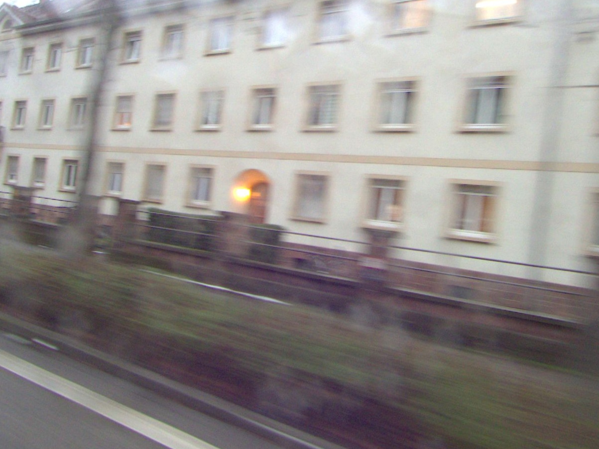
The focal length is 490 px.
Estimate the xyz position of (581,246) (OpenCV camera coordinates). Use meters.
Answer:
(7.17, 0.53, 12.28)

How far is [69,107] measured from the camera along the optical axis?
995 inches

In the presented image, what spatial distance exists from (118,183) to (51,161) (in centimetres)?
550

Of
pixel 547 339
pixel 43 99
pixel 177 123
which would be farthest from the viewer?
pixel 43 99

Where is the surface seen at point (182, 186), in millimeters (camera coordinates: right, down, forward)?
(-4779, -1481, 20345)

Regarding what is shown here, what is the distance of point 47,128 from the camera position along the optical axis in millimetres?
26687

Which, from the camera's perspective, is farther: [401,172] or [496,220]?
[401,172]

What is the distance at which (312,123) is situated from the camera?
56.6 ft

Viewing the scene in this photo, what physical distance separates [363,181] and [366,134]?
1486mm

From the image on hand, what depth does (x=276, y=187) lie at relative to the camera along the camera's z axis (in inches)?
696

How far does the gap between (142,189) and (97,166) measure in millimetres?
15567

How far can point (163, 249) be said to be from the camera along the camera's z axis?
11729 mm

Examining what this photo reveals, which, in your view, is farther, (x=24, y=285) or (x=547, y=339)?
(x=547, y=339)

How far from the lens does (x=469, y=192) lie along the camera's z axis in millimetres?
14093

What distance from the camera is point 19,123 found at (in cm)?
2846

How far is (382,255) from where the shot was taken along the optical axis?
344 inches

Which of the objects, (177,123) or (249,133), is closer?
(249,133)

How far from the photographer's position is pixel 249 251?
1306 centimetres

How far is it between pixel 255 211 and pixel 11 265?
39.2 feet

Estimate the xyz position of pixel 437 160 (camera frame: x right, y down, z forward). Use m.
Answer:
(4.12, -1.84, 14.54)

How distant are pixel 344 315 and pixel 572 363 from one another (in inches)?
147

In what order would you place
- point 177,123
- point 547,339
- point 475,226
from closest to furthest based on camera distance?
point 547,339
point 475,226
point 177,123

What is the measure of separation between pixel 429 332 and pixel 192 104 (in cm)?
1541
